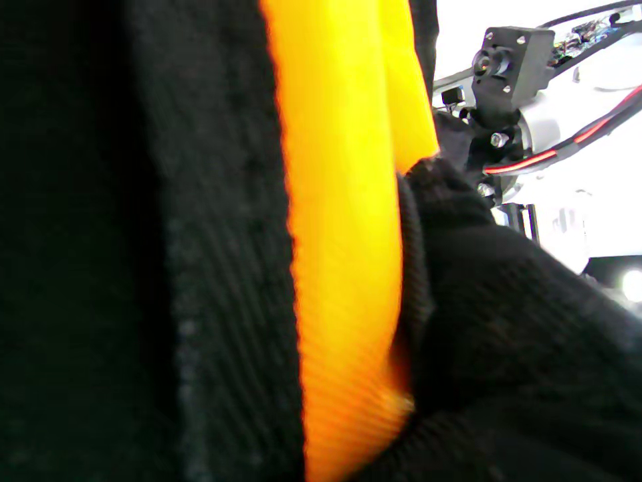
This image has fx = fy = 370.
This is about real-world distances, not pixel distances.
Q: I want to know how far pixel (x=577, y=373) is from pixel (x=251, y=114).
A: 3.1 inches
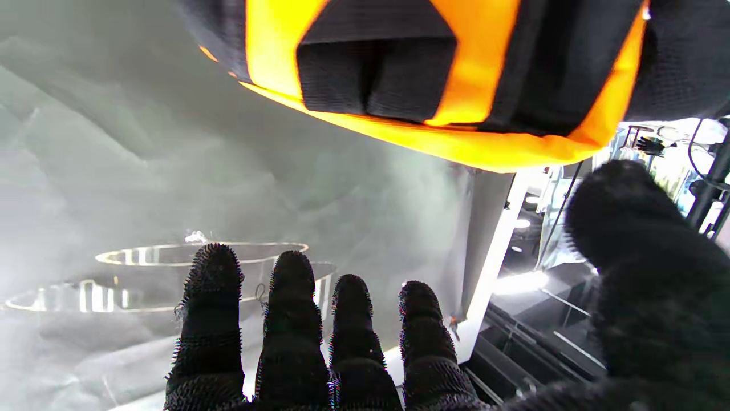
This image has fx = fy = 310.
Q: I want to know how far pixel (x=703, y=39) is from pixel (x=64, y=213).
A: 26.4 inches
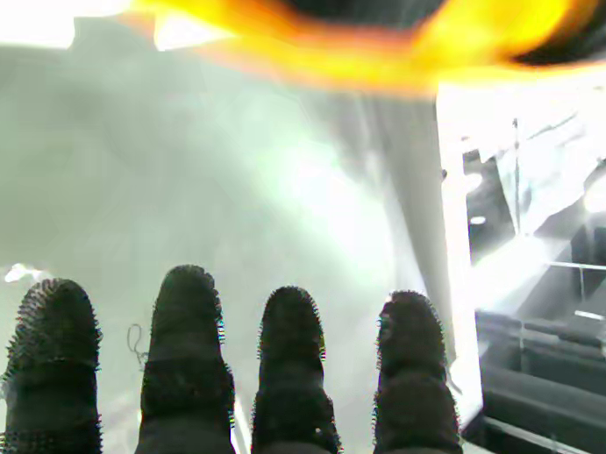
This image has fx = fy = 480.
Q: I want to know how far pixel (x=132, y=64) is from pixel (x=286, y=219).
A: 14.1 inches
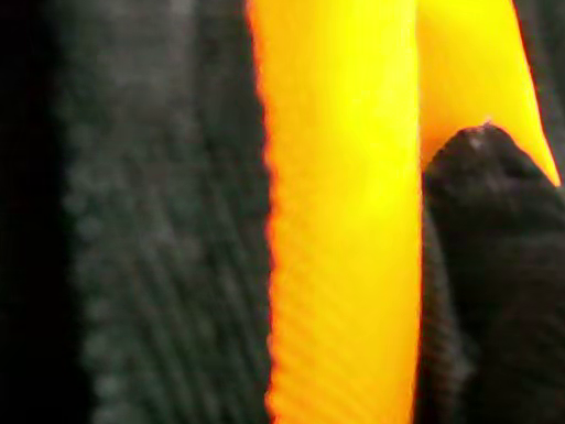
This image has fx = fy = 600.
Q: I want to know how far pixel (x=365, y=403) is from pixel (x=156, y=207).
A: 1.1 inches
